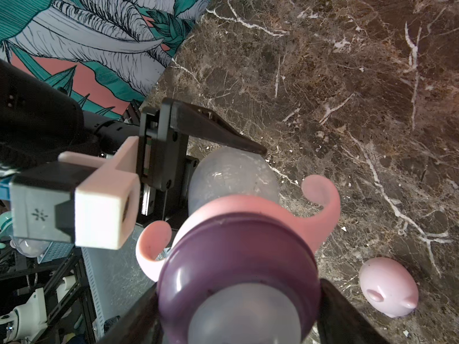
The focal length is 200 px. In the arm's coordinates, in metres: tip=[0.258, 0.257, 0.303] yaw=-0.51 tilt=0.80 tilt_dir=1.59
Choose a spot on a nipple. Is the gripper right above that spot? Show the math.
Nipple: pixel (245, 319)
Going straight down, the gripper lands at: (238, 290)
Gap right in the picture ≈ 0.017 m
Gap up in the picture ≈ 0.001 m
Picture right, in the arm's axes = (cos(yaw), sin(yaw)) = (cos(-0.51), sin(-0.51)) = (0.873, -0.488)
Picture up, in the arm's axes = (-sin(yaw), cos(yaw)) = (0.488, 0.873)
Move = gap right × picture right + gap up × picture up = 0.017 × (0.873, -0.488) + 0.001 × (0.488, 0.873) = (0.015, -0.007) m
Goal = tip + move = (0.258, 0.257) + (0.015, -0.007) = (0.273, 0.250) m
Distance to move = √(0.015² + (-0.007)²) = 0.017 m
Lined up (within 0.02 m)? 0.017 < 0.02, so yes
